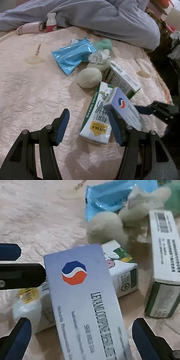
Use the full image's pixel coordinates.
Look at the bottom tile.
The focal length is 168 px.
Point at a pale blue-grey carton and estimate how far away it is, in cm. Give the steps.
Location: (91, 315)
Opposite edges: (58, 332), (121, 315)
Apparent size = √((121 - 58)² + (332 - 315)²) = 65 px
Actual size ≈ 4.1 cm
Distance = focal length · actual size / apparent size = 168 · 4.1 / 65 = 10.6 cm
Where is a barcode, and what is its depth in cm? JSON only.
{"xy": [163, 222], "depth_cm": 13.7}
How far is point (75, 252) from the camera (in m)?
0.116
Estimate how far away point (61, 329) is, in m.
0.100
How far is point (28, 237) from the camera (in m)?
0.261
